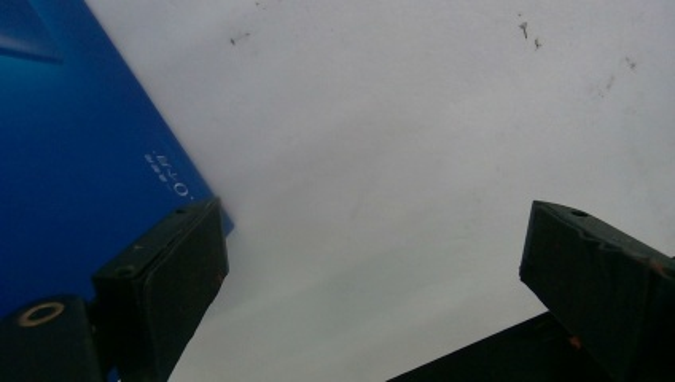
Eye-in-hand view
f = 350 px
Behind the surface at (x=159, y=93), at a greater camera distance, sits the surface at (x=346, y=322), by 4.1 centimetres.
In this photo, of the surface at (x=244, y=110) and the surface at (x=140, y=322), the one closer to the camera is the surface at (x=140, y=322).
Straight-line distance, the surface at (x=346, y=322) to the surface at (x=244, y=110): 13.9 centimetres.
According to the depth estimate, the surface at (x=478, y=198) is 19.5 centimetres from the camera.
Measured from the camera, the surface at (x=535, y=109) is 18.3 centimetres away.
